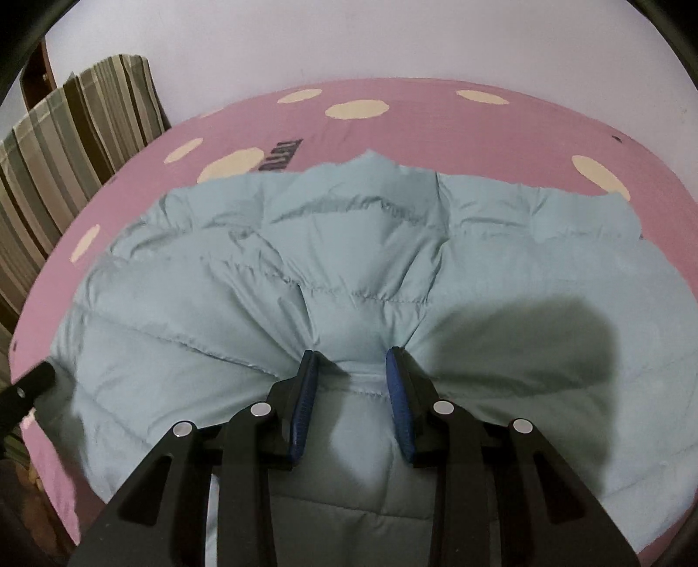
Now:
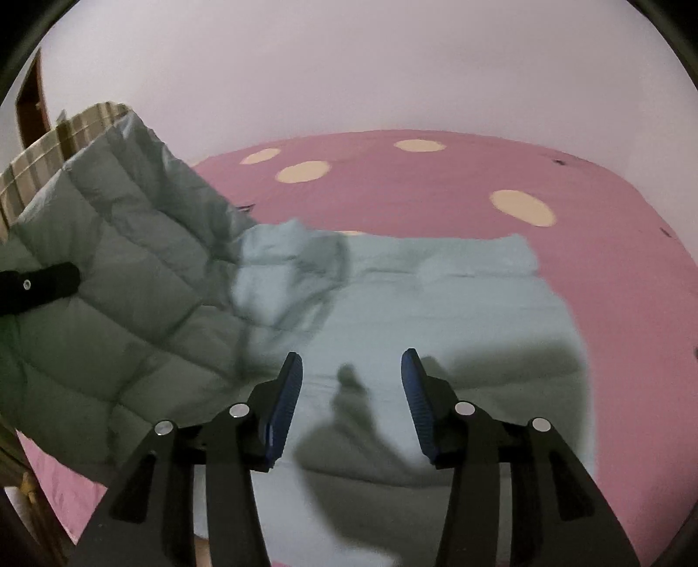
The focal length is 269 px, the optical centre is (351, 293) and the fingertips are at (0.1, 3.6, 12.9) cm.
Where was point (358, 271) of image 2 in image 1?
[464, 220]
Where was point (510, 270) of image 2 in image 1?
[622, 232]
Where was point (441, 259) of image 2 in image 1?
[555, 212]
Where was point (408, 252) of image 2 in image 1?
[519, 200]
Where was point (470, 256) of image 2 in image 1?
[581, 212]
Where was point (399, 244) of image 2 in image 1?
[509, 189]
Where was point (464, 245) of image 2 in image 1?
[574, 198]
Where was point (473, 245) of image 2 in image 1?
[581, 200]
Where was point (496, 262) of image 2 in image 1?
[607, 221]
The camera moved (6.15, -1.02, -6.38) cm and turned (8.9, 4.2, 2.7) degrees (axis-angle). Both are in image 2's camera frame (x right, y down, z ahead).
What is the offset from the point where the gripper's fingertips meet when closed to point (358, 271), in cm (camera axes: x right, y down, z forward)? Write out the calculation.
Same point in image 1: (464, 220)
Lens distortion: too large to triangulate
Estimated depth ≈ 24.0 cm
Right of the camera = (x − centre x) × depth ÷ focal length = (358 − 351) × 24.0 ÷ 269 = 0.6 cm
Down from the camera = (y − centre y) × depth ÷ focal length = (271 − 293) × 24.0 ÷ 269 = -2.0 cm
Offset = (right, down, depth) − fingertips = (0.6, -2.0, 24.0) − (0.1, 3.6, 12.9) = (0.5, -5.6, 11.1) cm
Is that point where the fingertips would close? no
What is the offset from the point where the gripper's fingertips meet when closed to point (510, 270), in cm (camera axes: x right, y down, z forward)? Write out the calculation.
Same point in image 1: (622, 232)
Lens distortion: too large to triangulate
Estimated depth ≈ 21.9 cm
Right of the camera ≈ 14.9 cm
Down from the camera ≈ -2.1 cm
Offset = (right, down, depth) − fingertips = (14.9, -2.1, 21.9) − (0.1, 3.6, 12.9) = (14.8, -5.7, 9.0) cm
Is that point where the fingertips would close? no
